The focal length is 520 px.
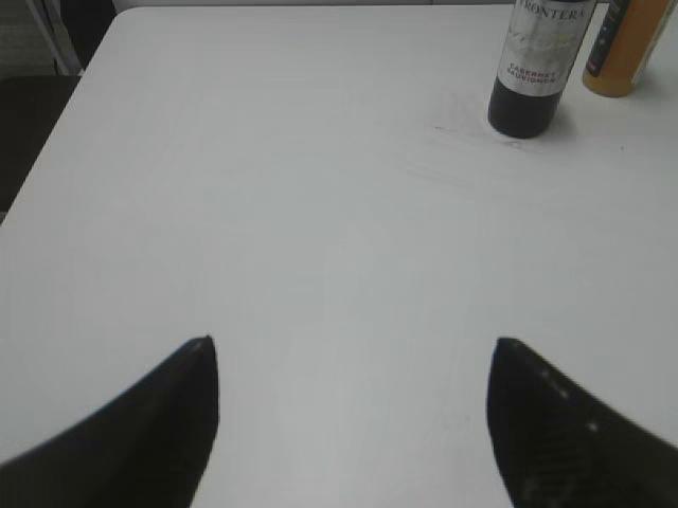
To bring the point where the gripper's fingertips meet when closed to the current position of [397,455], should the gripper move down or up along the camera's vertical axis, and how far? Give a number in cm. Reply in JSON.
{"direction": "down", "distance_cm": 9.4}

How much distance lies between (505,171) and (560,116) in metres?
0.099

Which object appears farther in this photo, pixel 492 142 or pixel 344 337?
pixel 492 142

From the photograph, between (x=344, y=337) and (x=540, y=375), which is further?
(x=344, y=337)

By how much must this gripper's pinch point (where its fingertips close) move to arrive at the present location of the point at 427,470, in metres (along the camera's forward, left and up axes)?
(0.179, -0.046, -0.100)

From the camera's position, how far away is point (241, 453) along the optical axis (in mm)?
308

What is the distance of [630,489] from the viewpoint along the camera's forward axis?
0.213ft

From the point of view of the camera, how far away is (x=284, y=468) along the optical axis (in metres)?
0.302

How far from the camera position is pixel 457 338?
35.0 centimetres

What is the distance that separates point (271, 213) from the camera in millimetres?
428

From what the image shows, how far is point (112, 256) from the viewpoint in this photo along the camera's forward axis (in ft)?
1.320

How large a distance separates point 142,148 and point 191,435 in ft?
1.405

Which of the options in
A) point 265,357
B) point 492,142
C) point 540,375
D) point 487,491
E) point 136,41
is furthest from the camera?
point 136,41

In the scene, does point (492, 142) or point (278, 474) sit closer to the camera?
point (278, 474)

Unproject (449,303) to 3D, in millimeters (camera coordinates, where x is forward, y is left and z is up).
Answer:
(368, -76, -46)

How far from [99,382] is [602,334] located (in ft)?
1.088

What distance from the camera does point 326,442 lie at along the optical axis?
310mm

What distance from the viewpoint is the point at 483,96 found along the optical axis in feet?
1.708

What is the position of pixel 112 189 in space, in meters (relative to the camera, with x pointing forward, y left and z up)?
(0.448, 0.197, 0.042)

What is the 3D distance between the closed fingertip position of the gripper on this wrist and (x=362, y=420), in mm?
213

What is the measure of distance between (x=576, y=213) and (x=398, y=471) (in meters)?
0.249

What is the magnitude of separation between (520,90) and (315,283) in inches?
9.39

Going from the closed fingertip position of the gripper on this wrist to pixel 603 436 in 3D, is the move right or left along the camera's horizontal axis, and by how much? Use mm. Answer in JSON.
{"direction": "right", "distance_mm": 37}

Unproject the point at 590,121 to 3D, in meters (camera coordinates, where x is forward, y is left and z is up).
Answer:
(0.492, -0.233, 0.110)

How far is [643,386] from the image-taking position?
32.7cm

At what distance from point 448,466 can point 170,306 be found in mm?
214

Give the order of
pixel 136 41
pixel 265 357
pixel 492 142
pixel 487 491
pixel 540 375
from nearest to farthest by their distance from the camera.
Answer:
pixel 540 375 < pixel 487 491 < pixel 265 357 < pixel 492 142 < pixel 136 41
